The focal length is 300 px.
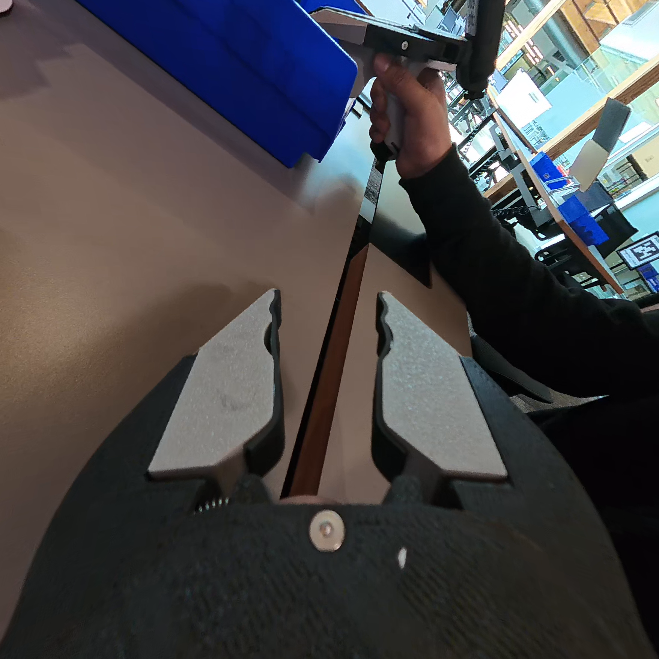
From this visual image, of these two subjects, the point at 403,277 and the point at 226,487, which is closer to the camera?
the point at 226,487

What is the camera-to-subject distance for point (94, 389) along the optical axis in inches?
5.03

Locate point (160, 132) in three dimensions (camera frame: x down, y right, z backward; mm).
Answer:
(-141, -120, -211)

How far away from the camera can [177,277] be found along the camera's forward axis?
171mm

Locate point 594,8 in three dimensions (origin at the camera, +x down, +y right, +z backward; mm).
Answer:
(-4854, 4016, -4385)

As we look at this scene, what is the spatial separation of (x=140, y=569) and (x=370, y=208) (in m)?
0.36

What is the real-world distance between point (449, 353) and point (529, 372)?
389 millimetres

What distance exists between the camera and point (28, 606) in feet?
0.15

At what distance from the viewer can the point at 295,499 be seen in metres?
0.16

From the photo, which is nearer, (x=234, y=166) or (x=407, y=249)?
(x=234, y=166)

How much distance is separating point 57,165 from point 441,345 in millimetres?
213

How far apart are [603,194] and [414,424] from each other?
342.9cm

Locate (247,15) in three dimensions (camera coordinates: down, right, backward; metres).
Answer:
(-0.217, -0.056, -0.201)

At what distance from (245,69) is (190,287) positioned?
186 millimetres

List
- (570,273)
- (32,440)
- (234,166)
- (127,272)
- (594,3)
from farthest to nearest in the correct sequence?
(594,3)
(570,273)
(234,166)
(127,272)
(32,440)

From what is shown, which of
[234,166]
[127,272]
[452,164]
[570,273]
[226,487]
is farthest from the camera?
[570,273]

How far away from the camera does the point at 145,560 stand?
4.8 cm

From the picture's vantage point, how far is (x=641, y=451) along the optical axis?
31.1 centimetres

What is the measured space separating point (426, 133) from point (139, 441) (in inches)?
13.90

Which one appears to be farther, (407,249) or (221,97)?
(407,249)

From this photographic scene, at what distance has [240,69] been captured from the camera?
22.9cm

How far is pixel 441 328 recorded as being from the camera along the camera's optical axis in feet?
1.05

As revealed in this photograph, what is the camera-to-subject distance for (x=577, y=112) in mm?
3958
